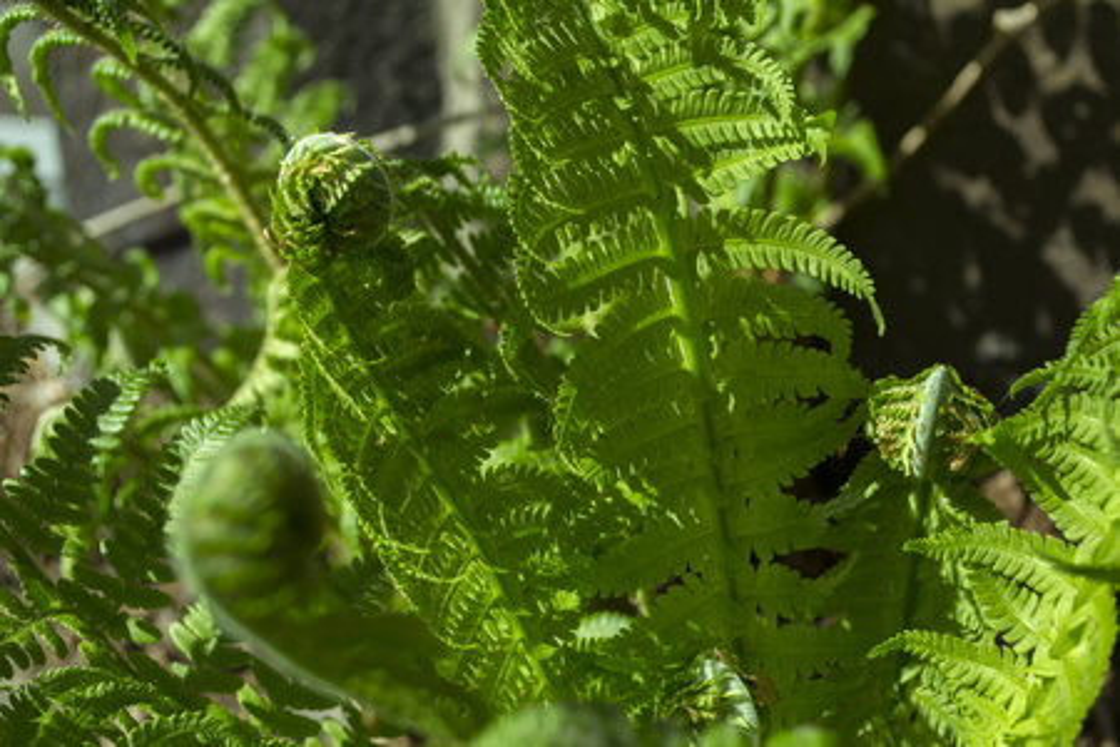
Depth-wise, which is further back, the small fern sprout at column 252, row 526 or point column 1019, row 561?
Point column 1019, row 561.
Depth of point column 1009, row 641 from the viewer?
15.3 inches.
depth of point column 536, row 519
16.5 inches.
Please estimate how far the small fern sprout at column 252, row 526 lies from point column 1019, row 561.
6.7 inches.
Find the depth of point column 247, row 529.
11.7 inches.
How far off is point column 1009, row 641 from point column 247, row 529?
7.1 inches.
